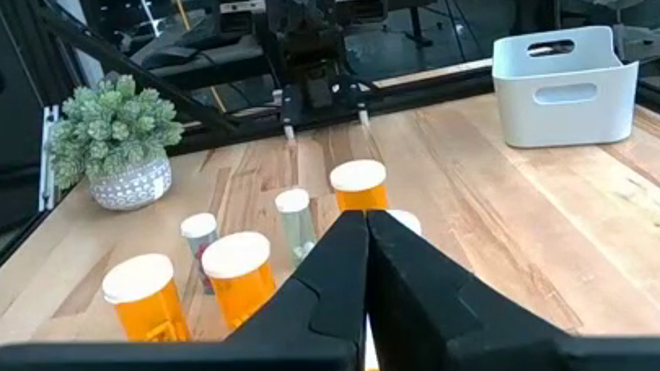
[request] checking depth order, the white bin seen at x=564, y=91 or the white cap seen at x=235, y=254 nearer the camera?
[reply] The white cap
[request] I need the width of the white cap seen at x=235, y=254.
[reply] 45 millimeters
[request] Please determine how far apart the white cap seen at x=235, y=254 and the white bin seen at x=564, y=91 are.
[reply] 368 millimeters
